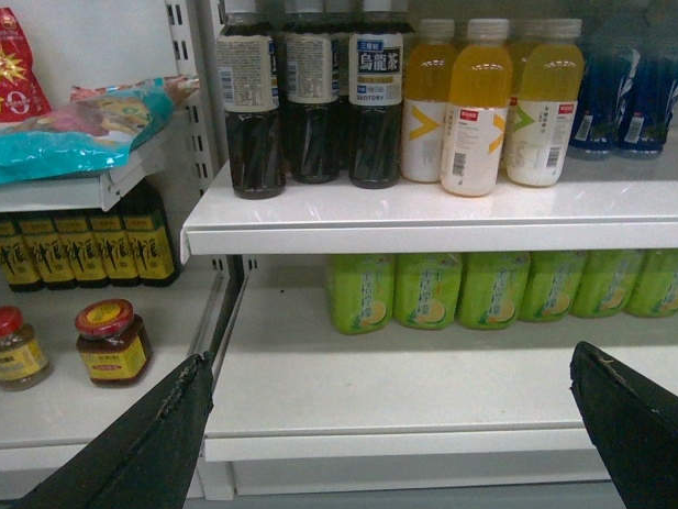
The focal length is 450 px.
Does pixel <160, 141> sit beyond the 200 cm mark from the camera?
no
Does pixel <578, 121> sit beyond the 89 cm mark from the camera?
no
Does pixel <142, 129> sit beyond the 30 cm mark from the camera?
yes
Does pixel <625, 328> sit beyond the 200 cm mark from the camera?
no
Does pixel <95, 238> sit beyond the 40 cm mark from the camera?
yes
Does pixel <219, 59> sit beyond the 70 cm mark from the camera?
no
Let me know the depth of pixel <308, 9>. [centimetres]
around 51.0 cm
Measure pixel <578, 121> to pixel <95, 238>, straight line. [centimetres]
around 84.1 cm
